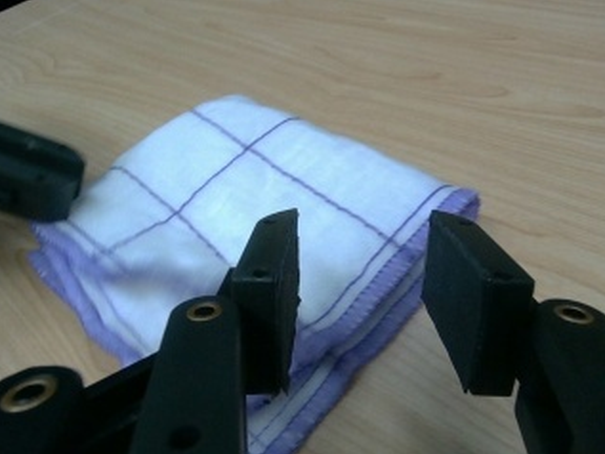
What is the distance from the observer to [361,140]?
0.731 ft

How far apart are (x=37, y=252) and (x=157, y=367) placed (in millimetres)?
163

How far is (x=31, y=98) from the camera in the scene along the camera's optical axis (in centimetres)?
32.1

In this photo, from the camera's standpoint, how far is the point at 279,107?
0.841 feet

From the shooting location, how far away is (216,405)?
0.169 ft

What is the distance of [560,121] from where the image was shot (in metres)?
0.21

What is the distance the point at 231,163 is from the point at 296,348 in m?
0.09

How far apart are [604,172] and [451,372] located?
122mm

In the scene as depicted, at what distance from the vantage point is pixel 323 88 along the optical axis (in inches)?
10.37

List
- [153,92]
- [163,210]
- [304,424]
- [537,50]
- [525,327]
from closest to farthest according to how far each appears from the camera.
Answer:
1. [525,327]
2. [304,424]
3. [163,210]
4. [537,50]
5. [153,92]

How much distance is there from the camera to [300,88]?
10.54 inches

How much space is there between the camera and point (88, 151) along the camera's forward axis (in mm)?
259

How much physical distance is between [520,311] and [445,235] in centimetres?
2.3

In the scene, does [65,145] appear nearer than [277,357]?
No

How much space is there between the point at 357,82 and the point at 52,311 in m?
0.21

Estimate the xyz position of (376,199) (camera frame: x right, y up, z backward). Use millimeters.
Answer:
(29, 11, -158)

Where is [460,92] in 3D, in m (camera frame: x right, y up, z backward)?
(0.092, 0.078, -0.237)

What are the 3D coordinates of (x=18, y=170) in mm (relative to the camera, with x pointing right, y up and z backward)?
(-110, 22, -165)

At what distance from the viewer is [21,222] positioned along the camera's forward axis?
226 millimetres

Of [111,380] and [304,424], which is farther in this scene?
[304,424]

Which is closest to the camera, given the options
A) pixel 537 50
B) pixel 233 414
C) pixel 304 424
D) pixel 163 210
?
pixel 233 414

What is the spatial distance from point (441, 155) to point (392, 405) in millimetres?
125

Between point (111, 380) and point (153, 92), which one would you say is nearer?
point (111, 380)
